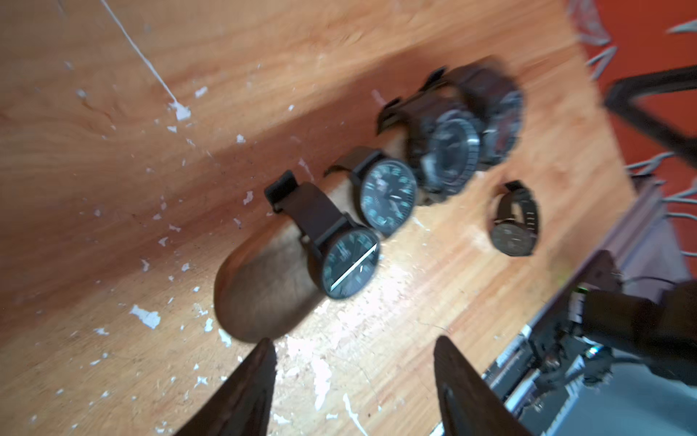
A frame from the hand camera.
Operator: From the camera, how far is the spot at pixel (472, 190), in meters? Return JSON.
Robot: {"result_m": 0.284}
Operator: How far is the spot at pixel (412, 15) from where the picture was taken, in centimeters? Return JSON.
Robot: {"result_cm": 27.0}
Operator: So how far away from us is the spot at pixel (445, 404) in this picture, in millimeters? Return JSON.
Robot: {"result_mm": 84}
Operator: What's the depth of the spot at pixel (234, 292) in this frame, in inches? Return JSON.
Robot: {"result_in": 4.5}
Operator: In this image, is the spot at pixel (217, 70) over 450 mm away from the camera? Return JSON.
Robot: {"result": false}
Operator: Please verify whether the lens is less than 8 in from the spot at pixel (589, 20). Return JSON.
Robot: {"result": false}
